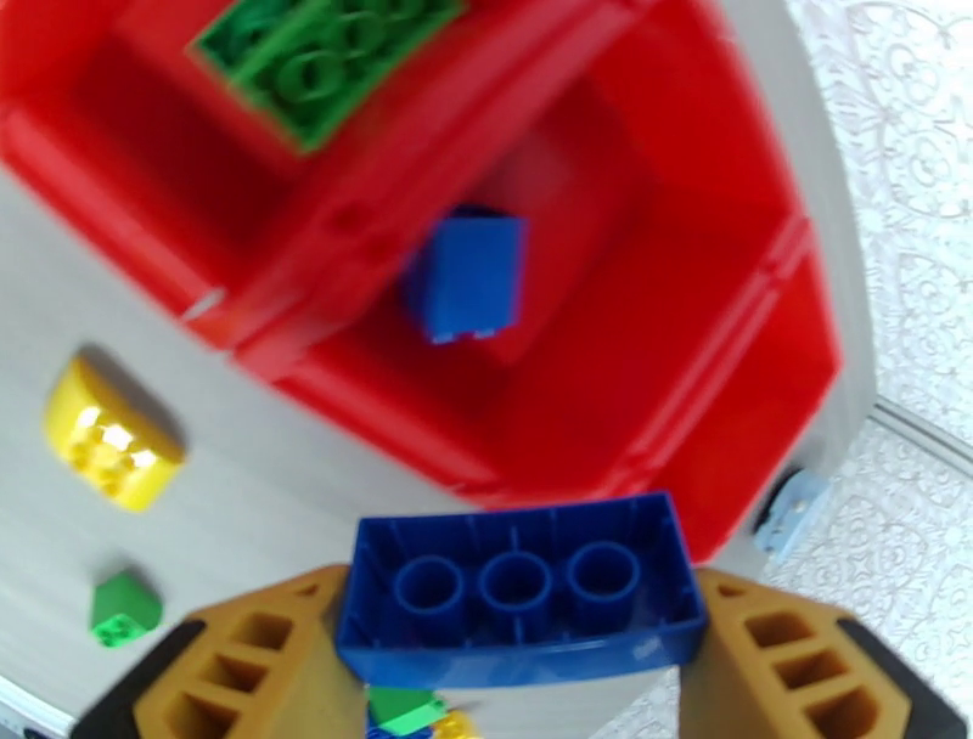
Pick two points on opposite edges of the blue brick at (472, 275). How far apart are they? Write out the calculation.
Physical span: about 3.8 cm
Edge pixels: (409, 271), (521, 279)
Span in the image = sqrt((521 - 409)^2 + (279 - 271)^2) = 112 px
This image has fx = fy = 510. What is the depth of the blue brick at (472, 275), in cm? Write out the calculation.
Distance = focal length * physical span / span in the image = 510 * 3.8 / 112 = 17.3 cm
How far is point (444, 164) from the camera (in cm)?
10.2
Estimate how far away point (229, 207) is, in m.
0.146
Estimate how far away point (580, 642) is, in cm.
7.0
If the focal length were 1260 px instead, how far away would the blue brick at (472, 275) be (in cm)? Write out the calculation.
Distance = focal length * physical span / span in the image = 1260 * 3.8 / 112 = 42.8 cm
